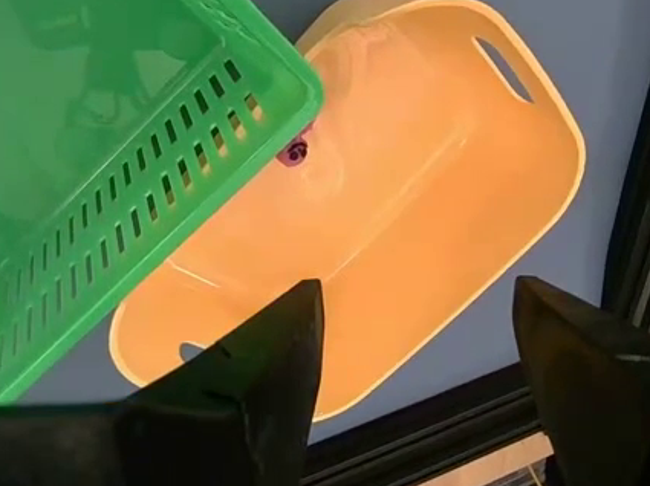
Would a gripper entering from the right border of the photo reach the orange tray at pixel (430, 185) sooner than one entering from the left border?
yes
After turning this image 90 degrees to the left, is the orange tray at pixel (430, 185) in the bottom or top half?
top
